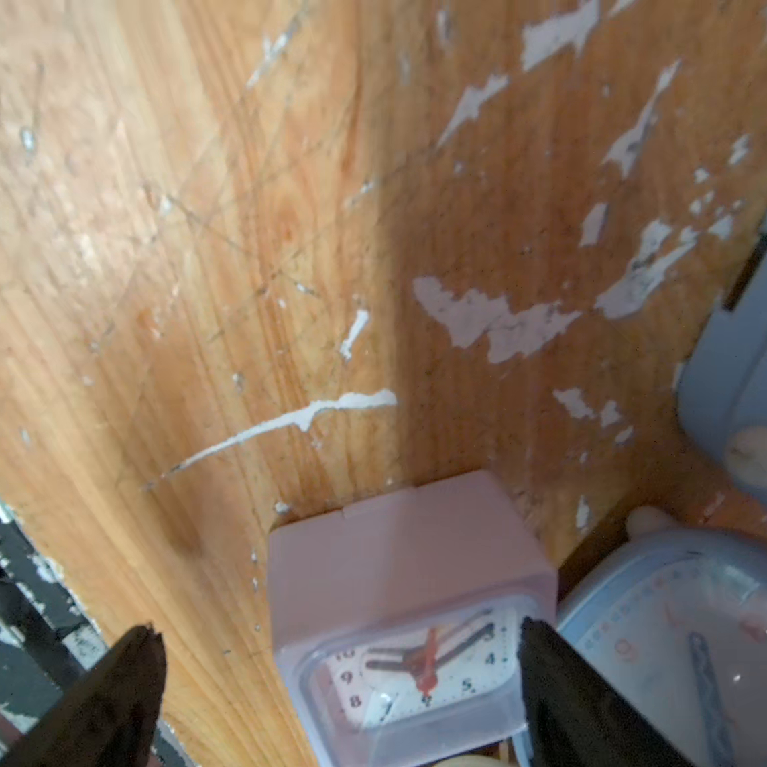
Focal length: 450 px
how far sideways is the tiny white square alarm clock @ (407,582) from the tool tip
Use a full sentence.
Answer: The lateral offset of the tiny white square alarm clock @ (407,582) from the gripper fingertips is 0.5 in to the right.
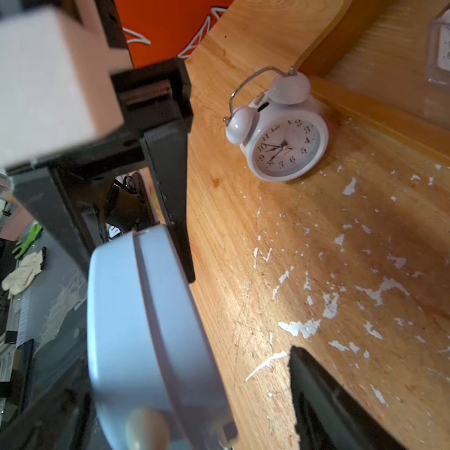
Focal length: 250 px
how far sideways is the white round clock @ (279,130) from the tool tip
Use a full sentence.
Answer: The lateral offset of the white round clock @ (279,130) from the gripper fingertips is 3.2 in to the right.
